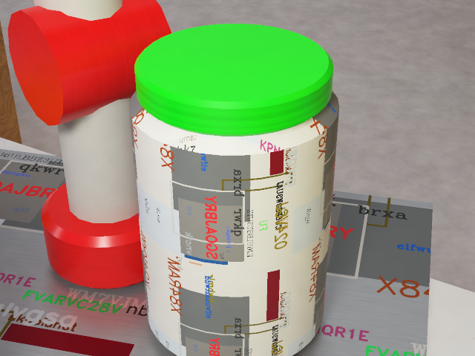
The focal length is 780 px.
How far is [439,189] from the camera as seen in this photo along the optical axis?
1.889m

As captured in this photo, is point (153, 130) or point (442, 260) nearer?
point (153, 130)

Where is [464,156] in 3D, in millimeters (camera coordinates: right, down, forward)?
(590, -55, 2018)

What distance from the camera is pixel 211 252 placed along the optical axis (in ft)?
1.053

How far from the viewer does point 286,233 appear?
1.055 ft

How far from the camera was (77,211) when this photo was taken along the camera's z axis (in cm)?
40.6

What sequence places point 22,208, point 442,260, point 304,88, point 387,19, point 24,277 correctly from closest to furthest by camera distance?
point 304,88 < point 24,277 < point 22,208 < point 442,260 < point 387,19

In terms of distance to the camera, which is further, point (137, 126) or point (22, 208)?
point (22, 208)

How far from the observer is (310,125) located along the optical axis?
30.7 cm

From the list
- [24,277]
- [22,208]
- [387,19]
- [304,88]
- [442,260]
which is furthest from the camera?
[387,19]

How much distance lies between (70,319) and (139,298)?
0.122 ft

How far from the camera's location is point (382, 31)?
107.93 inches

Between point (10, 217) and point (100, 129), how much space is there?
12.8 cm

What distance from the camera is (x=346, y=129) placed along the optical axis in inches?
84.39

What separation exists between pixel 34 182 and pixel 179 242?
0.208 meters

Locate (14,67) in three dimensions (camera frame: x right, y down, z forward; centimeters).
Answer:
(-10.9, -5.4, 38.0)

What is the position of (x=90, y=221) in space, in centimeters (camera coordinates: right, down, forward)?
(-7.7, 2.3, 40.5)

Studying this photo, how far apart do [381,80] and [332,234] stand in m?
2.018

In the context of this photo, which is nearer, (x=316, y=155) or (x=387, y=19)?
(x=316, y=155)

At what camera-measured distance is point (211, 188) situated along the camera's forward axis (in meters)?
0.304

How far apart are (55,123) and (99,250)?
0.072 metres

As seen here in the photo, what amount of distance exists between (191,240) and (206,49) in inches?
3.21

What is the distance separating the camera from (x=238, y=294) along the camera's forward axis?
0.332 m
